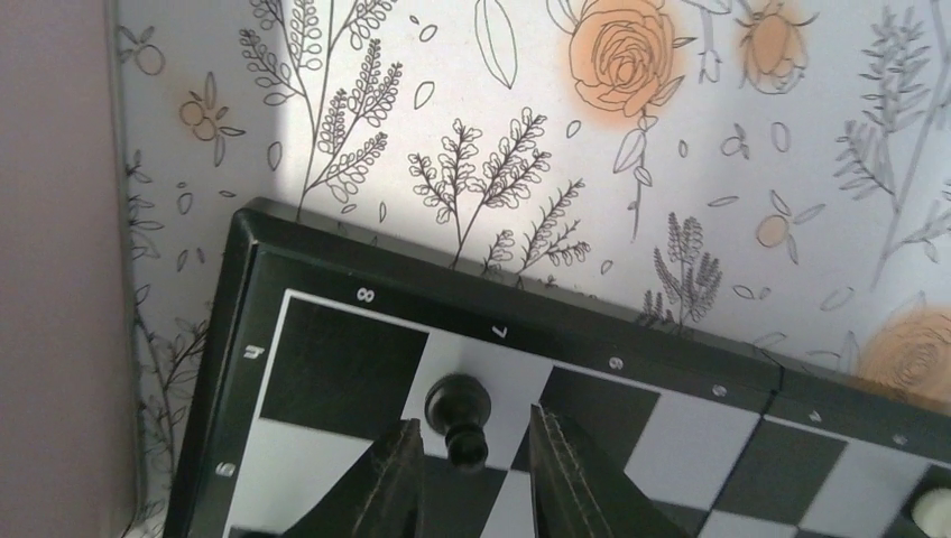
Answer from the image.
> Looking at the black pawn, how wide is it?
1.3 centimetres
